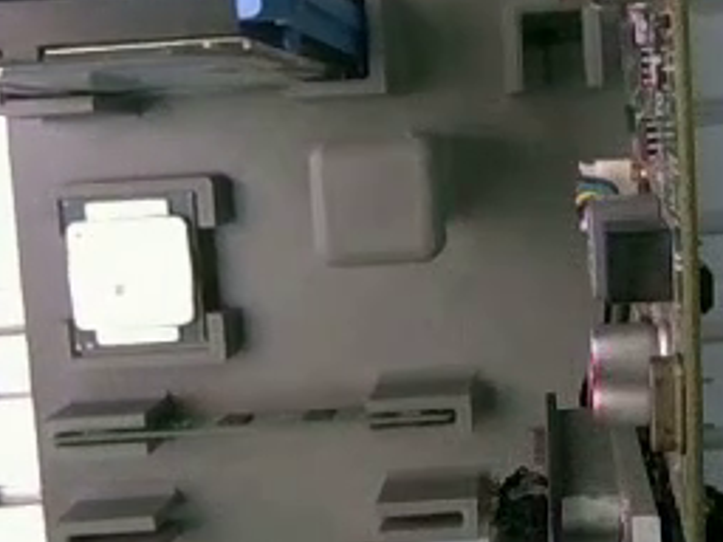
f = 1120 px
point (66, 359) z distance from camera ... 0.417 m.
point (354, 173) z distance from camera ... 0.257 m.
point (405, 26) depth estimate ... 0.389 m.
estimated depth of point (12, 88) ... 0.354 m.
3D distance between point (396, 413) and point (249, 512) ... 0.071 m.
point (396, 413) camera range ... 0.385 m.
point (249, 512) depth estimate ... 0.418 m.
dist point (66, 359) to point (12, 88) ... 0.106 m.
